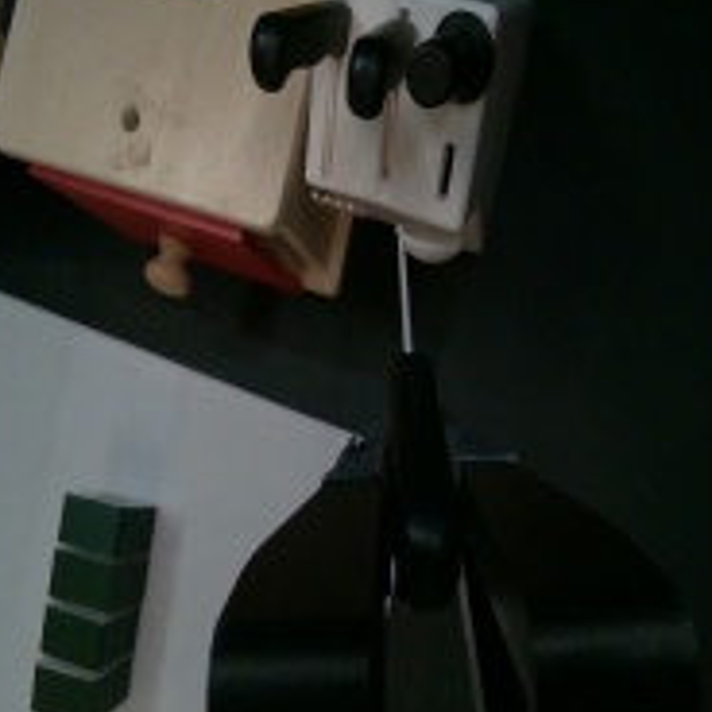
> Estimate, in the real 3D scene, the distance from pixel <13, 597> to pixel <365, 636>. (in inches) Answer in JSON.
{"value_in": 14.0}
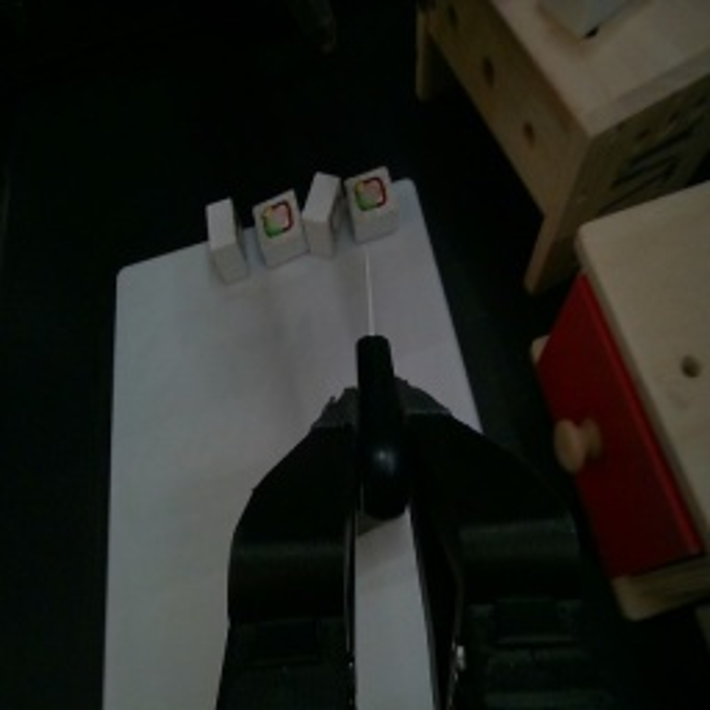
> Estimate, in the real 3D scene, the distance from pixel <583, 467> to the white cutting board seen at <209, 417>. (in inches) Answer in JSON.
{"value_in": 9.7}
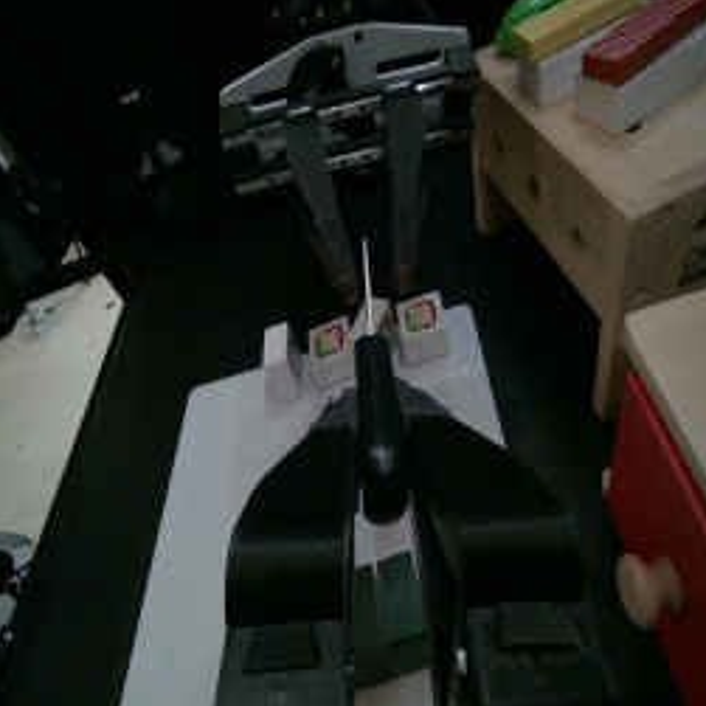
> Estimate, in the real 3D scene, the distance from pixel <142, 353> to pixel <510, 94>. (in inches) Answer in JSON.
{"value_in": 15.6}
